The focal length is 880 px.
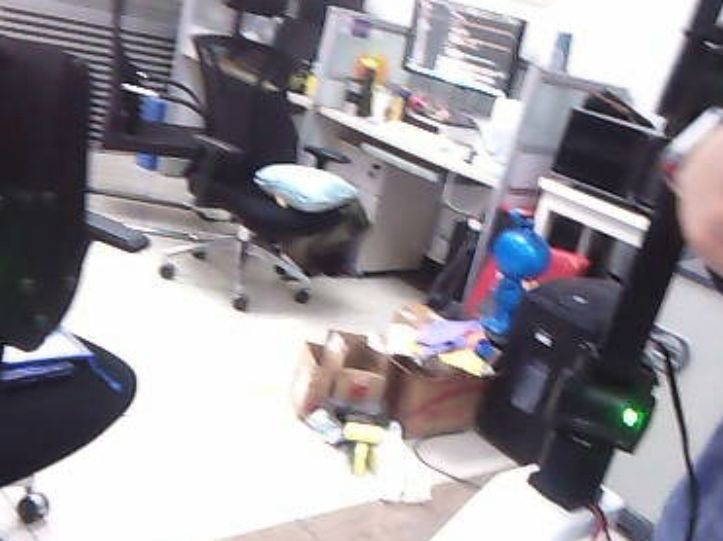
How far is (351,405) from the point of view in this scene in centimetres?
264.7

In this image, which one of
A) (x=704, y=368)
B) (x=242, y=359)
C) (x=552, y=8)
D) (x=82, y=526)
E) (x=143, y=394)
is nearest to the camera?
(x=82, y=526)

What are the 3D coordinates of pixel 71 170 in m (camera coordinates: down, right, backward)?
(-0.037, -0.107, -0.336)

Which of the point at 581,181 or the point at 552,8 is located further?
the point at 552,8

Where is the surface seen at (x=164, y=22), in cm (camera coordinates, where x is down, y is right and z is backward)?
(-137.3, -109.0, -508.7)

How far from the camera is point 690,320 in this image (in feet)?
7.588

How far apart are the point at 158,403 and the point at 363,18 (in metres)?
2.210

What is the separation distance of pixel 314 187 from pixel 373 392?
3.454 feet

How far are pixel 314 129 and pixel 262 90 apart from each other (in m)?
0.462

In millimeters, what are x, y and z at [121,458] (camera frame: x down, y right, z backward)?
(480, -610, -2244)

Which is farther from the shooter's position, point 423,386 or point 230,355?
point 230,355

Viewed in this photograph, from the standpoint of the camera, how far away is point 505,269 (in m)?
3.071

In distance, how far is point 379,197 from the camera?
3.961m

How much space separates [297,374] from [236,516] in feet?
2.410

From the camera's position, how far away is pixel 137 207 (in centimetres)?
433.5

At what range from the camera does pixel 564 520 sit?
2.496 feet

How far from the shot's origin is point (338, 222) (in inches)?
143.10

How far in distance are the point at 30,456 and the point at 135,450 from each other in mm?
890

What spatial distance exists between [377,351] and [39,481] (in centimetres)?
106.8

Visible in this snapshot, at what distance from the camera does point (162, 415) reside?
250.4cm

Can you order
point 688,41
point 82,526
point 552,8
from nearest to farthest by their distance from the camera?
point 688,41 → point 82,526 → point 552,8

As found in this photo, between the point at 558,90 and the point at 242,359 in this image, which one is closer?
the point at 242,359

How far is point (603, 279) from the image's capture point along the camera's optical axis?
3.012 m
